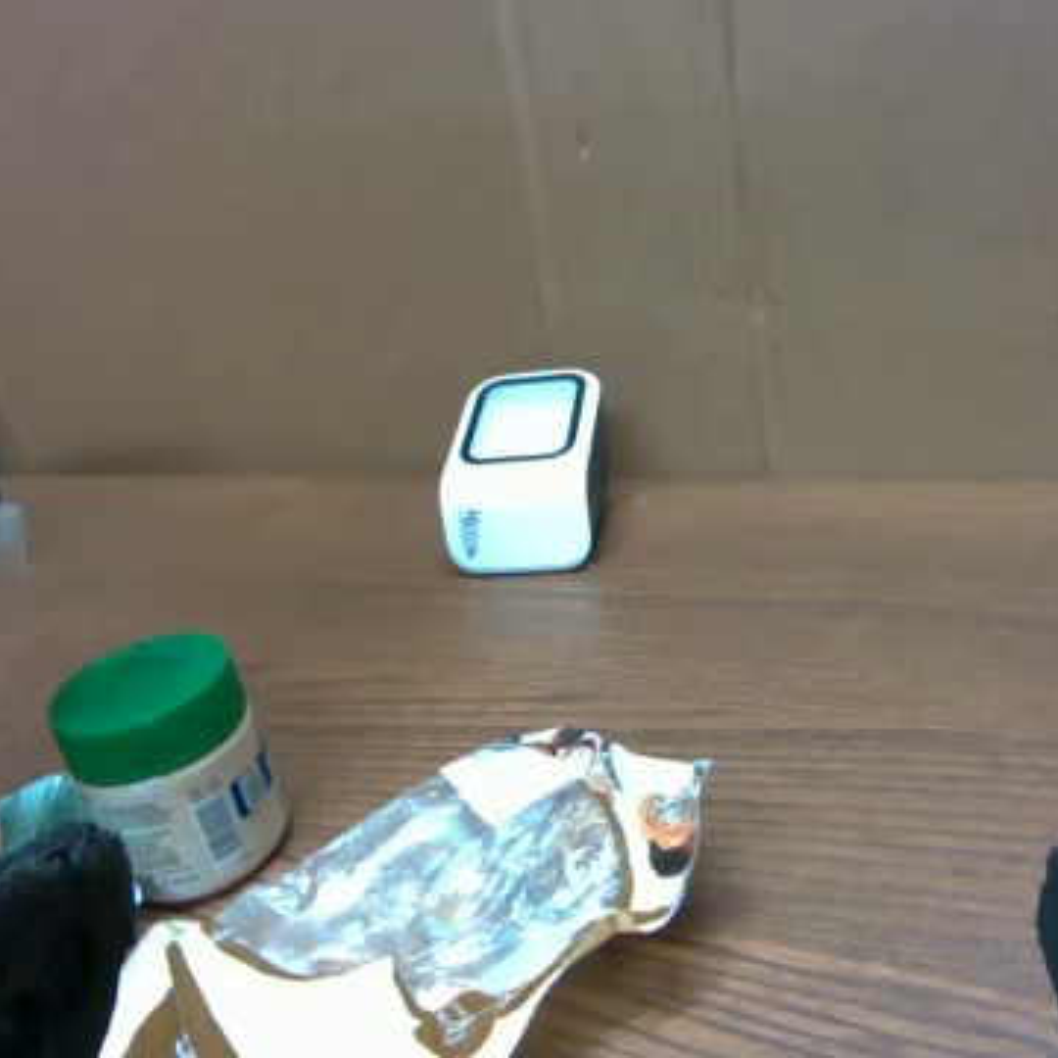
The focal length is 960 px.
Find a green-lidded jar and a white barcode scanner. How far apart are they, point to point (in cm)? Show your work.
Green-lidded jar: pixel (151, 715), depth ≈ 32.8 cm
White barcode scanner: pixel (524, 471), depth ≈ 55.1 cm
Offset in the image plane ≈ 14.9 cm
Depth offset = 55.1 − 32.8 = 22.3 cm
Distance = √(offset in the image plane² + depth offset²) = √(14.9² + 22.3²) = 26.8 cm
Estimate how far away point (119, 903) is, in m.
0.09
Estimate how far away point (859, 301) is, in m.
0.57
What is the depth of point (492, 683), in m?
0.47
